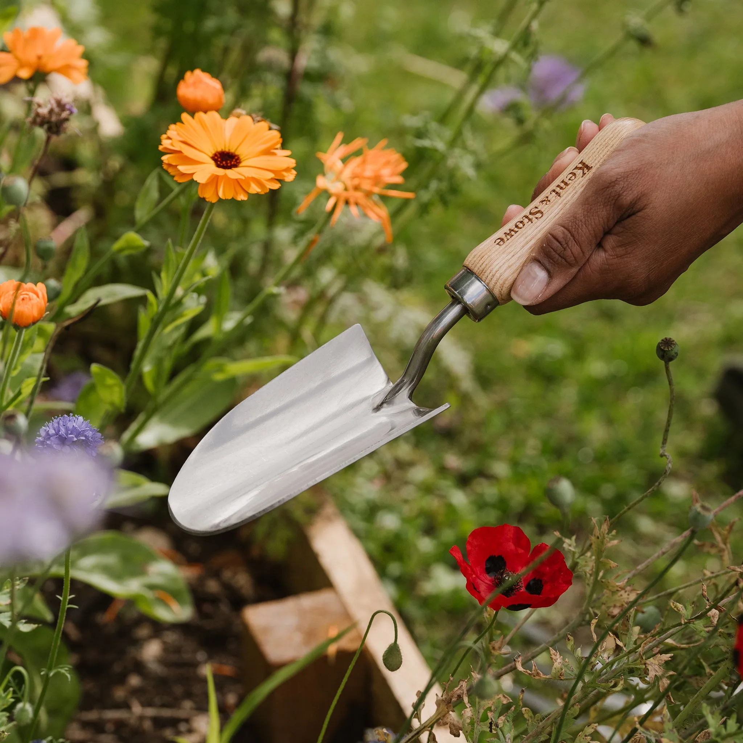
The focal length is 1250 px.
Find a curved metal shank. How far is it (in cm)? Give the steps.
Position in the image: (440, 326)
Edges: (377, 409), (480, 280)
Apparent size = √((480 - 377)² + (409 - 280)²) = 165 px
True size ≈ 7.8 cm
Distance from the camera = focal length × true size / apparent size = 1250 × 7.8 / 165 = 59.1 cm
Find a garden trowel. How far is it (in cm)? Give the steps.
Position in the image: (354, 382)
Edges: (183, 528), (640, 122)
Apparent size = √((640 - 183)² + (528 - 122)²) = 611 px
True size ≈ 28.7 cm
Distance from the camera = focal length × true size / apparent size = 1250 × 28.7 / 611 = 58.7 cm
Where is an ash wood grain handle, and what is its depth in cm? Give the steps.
Position in the image: (542, 214)
Edges: (482, 280), (629, 118)
Apparent size = √((629 - 482)² + (280 - 118)²) = 219 px
True size ≈ 10.2 cm
Distance from the camera = focal length × true size / apparent size = 1250 × 10.2 / 219 = 58.2 cm
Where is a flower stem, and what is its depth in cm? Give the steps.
Position in the image: (165, 302)
Edges: (126, 397), (212, 203)
Apparent size = √((212 - 126)² + (397 - 203)²) = 212 px
True size ≈ 10.1 cm
Distance from the camera = focal length × true size / apparent size = 1250 × 10.1 / 212 = 59.6 cm
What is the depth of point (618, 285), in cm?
60.4
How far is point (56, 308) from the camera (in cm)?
61.9
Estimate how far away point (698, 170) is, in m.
0.577
